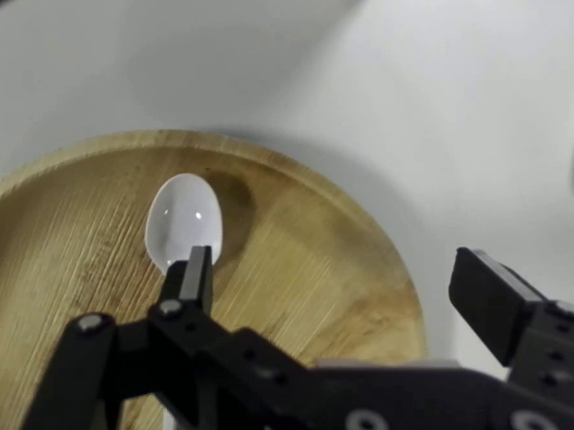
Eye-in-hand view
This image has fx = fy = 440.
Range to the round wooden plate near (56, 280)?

211 millimeters

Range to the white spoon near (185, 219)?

208 millimeters

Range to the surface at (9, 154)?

202 millimeters

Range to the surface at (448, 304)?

266 millimeters

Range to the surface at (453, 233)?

259 millimeters

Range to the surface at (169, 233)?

209 millimeters

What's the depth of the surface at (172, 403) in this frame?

109 millimeters

